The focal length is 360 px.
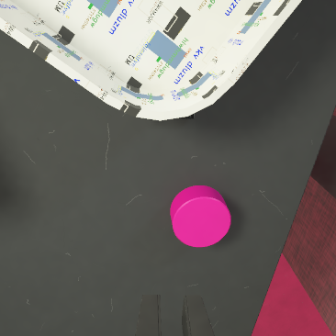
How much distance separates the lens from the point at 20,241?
12.81 inches

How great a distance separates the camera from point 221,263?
0.355m

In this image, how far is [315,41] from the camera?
0.279 meters

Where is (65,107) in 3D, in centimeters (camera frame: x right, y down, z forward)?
(-8.1, -4.8, 28.1)

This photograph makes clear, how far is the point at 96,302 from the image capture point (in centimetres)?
36.1

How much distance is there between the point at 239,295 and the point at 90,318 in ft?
0.525

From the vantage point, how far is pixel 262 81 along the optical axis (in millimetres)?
287

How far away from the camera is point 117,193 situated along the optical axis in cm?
31.4

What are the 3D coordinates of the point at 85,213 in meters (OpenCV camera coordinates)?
(-0.075, 0.041, 0.320)

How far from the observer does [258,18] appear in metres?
0.230

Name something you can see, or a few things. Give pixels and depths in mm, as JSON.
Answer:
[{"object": "cylinder", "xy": [199, 216], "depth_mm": 303}]

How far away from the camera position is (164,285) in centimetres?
36.0
